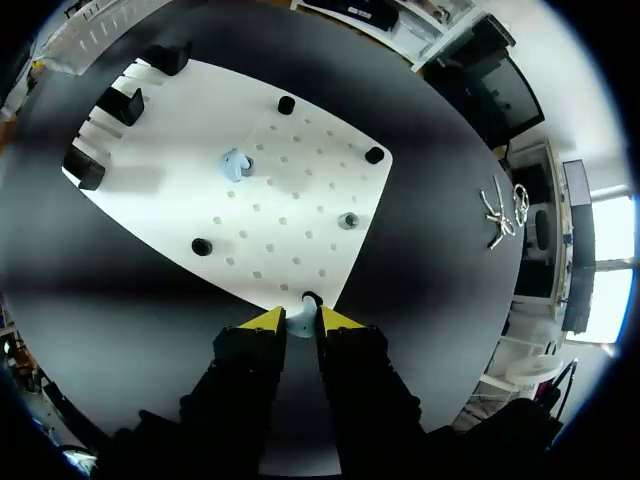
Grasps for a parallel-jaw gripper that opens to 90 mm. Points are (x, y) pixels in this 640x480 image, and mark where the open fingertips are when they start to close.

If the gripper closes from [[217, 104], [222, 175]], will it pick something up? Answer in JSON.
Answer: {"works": false, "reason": "finger_hits_object"}

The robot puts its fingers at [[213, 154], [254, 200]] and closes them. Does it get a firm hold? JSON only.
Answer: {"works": true}

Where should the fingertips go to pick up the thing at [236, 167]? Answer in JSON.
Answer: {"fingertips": [[216, 159], [253, 190]]}

